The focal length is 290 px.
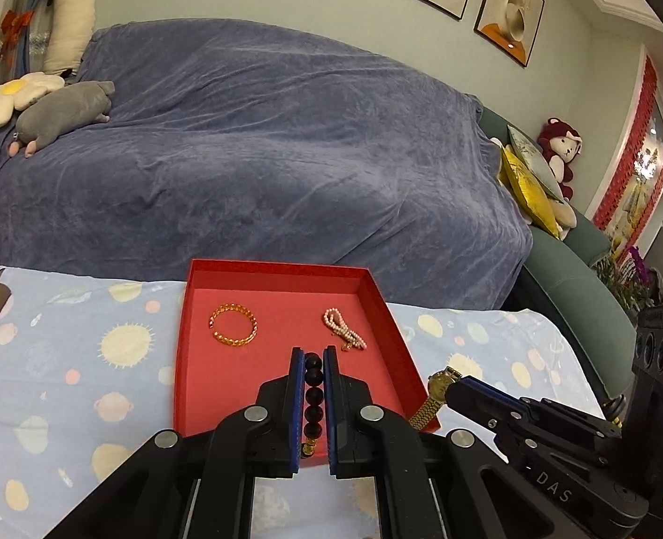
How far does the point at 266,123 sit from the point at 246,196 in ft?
1.347

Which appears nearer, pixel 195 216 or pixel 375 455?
pixel 375 455

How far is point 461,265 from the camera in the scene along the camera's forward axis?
3.186 ft

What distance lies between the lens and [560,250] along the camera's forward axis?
1.093 m

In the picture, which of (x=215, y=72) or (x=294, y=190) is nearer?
(x=294, y=190)

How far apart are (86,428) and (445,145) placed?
1.477 meters

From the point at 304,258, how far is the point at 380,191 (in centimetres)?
30.5

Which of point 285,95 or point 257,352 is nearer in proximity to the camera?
point 257,352

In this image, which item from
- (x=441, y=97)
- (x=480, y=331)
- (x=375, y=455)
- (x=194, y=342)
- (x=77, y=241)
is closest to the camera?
(x=375, y=455)

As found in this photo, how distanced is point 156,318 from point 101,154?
649 mm

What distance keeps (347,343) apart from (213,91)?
102.6 centimetres

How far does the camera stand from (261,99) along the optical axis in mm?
925

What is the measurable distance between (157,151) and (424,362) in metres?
0.836

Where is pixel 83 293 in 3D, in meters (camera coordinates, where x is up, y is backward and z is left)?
(-0.026, -0.276, 0.320)

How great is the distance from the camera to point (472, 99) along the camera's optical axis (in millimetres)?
1333

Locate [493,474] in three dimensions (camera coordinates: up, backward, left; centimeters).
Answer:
(-4.6, -4.6, -3.8)

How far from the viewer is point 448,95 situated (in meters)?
1.269

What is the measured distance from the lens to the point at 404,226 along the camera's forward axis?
867 millimetres

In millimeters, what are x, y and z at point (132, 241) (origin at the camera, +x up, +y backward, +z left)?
(86, -680, 556)

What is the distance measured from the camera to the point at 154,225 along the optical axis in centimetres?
67.8

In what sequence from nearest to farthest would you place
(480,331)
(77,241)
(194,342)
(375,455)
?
(375,455) < (194,342) < (480,331) < (77,241)

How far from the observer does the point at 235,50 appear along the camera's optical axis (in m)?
0.884

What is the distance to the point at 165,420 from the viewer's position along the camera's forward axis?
214 millimetres
